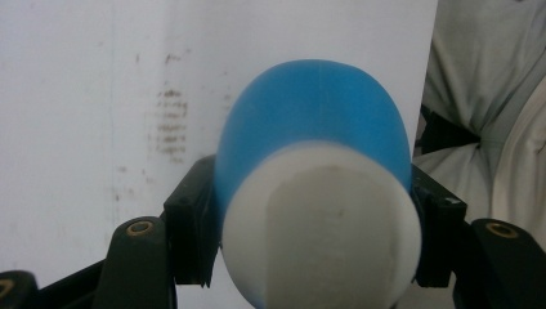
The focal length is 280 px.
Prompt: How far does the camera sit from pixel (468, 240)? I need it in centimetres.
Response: It's roughly 6.9 cm from the lens.

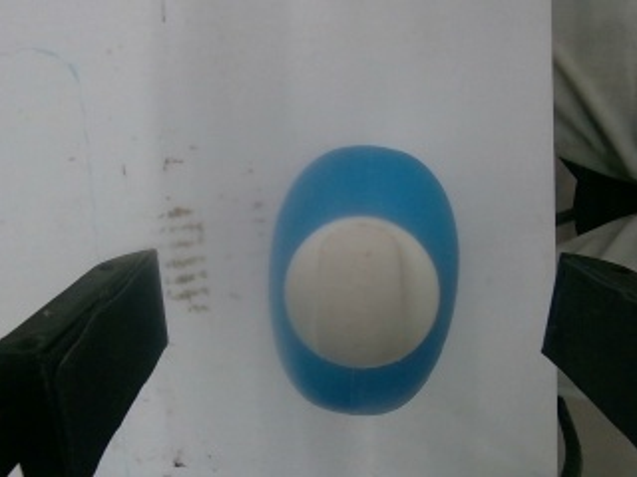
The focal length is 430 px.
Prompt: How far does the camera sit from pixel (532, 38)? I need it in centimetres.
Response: It's roughly 25.5 cm from the lens.

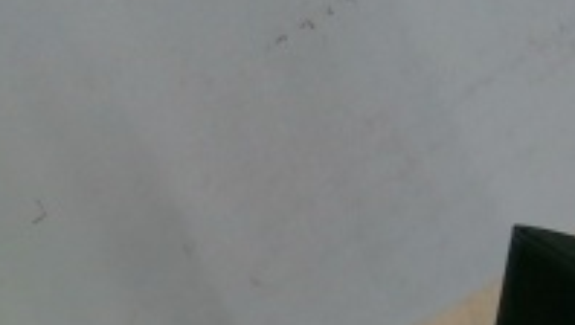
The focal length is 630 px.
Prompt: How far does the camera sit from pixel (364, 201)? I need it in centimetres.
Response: It's roughly 23.2 cm from the lens.

